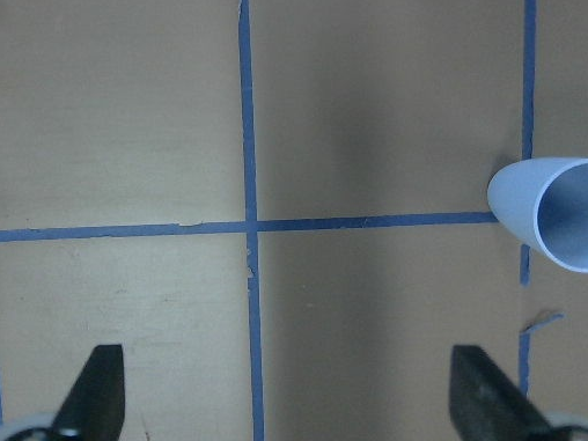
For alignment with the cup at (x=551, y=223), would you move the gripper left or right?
right

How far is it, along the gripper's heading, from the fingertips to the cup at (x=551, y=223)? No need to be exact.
29 centimeters

